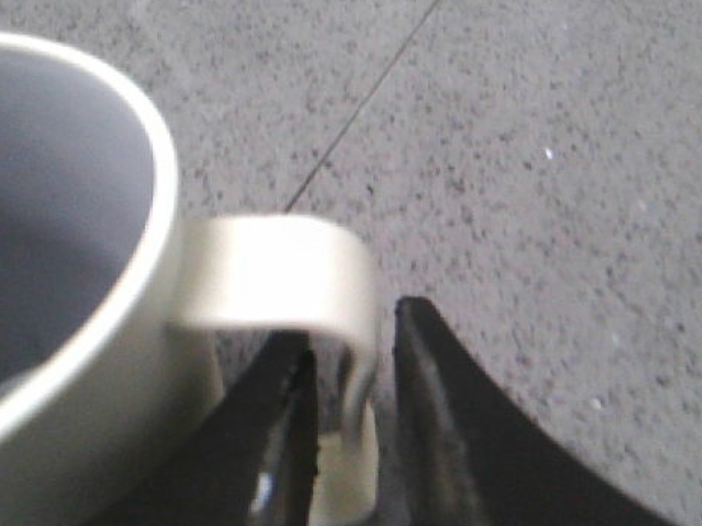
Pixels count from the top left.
**Along the camera's left-right direction, which way would the cup at [15, 265] have to move to get closer to the handle at [279, 271]: left or right?**
Right.

**If the photo were rotated 180 degrees, which side would the cup at [15, 265] end up on, left or right?**
Right.

**In 'the cup at [15, 265] is ___ the camera than the handle at [279, 271]', which phrase, closer to or farther from, would make the sentence right?**
Farther from.

**Suppose a depth sensor read the handle at [279, 271] as exactly as far away as the cup at [15, 265], and the reading for the cup at [15, 265] was accurate. Was the reading for the handle at [279, 271] too low or too high?**
Too high.

